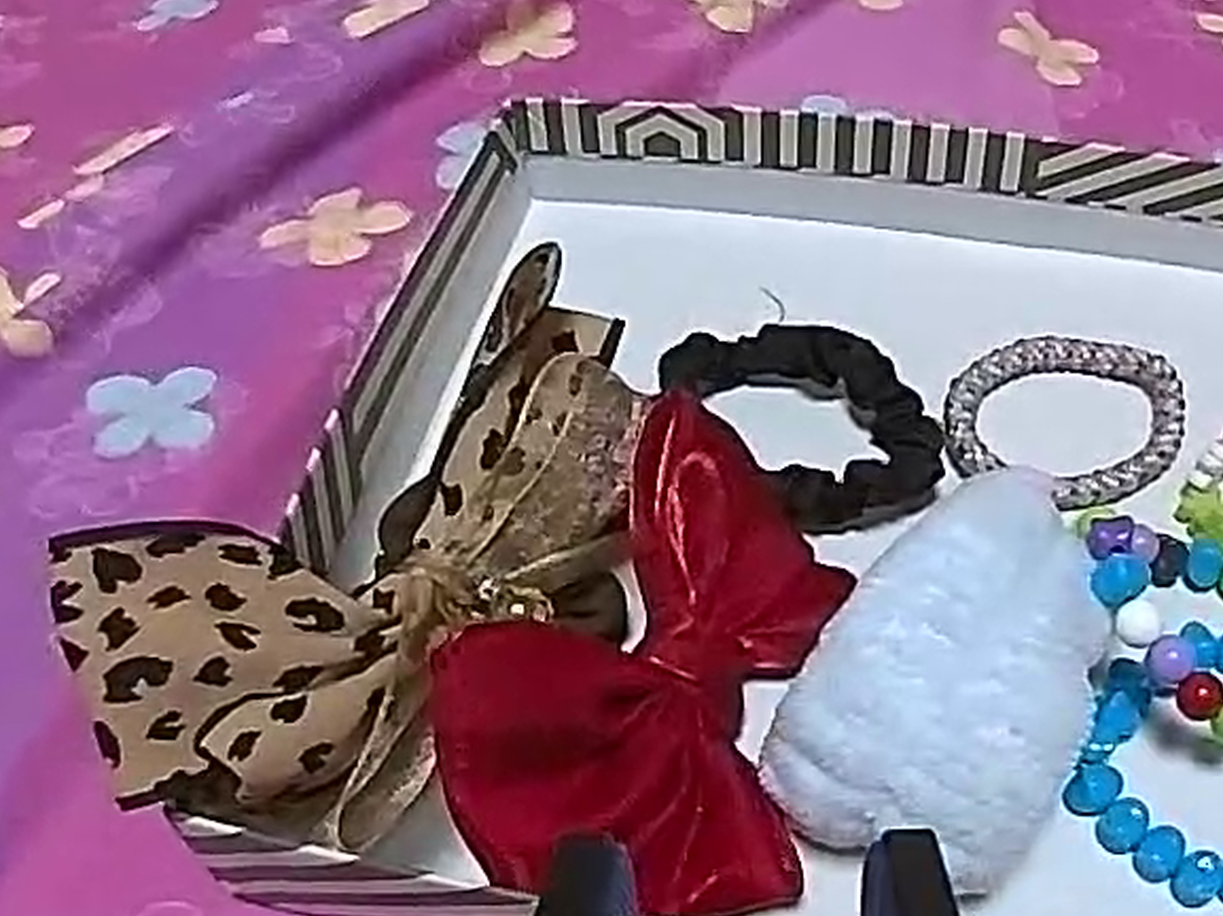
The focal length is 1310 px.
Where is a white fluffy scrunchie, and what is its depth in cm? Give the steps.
Position in the image: (935, 707)
Edges: (839, 610), (1078, 739)
Size in pixels = √((1078 − 839)² + (739 − 610)²) = 272 px
Actual size ≈ 4.6 cm
Distance from the camera = focal length × actual size ÷ size in pixels = 1310 × 4.6 ÷ 272 = 22.2 cm
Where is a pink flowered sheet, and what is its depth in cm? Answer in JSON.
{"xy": [251, 18], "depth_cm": 47.4}
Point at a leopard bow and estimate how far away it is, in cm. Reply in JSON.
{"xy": [251, 688], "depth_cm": 21.3}
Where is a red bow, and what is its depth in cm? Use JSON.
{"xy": [558, 736], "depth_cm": 22.6}
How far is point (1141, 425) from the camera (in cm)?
31.7
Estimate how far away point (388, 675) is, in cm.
22.2
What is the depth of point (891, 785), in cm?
21.4
